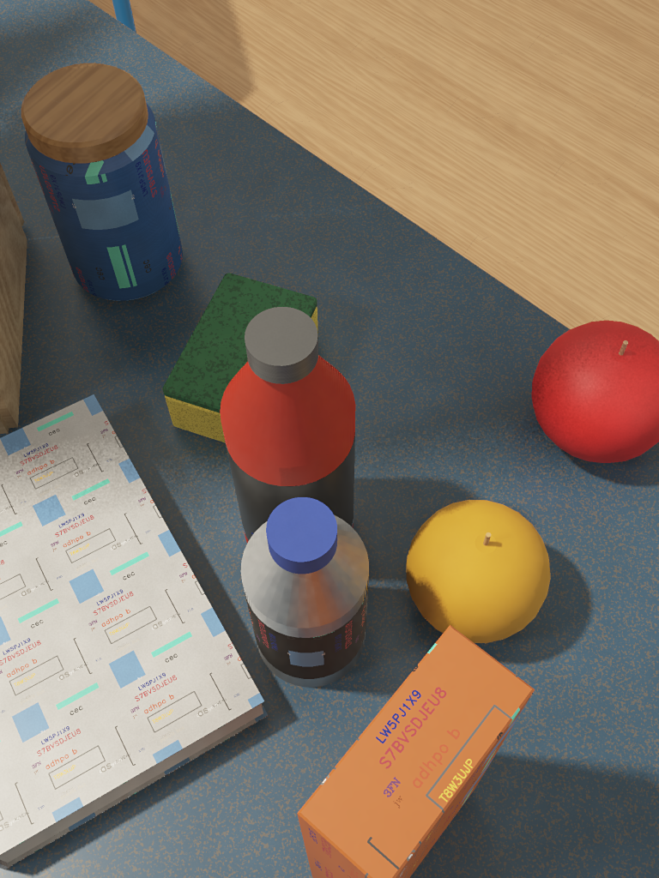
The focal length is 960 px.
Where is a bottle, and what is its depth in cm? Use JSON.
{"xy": [288, 422], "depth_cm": 41.3}
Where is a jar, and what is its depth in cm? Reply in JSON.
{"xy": [104, 179], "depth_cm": 53.8}
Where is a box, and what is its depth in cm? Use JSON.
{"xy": [413, 765], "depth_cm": 31.3}
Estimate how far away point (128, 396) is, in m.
0.597
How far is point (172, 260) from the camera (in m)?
0.627
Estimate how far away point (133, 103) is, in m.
0.535
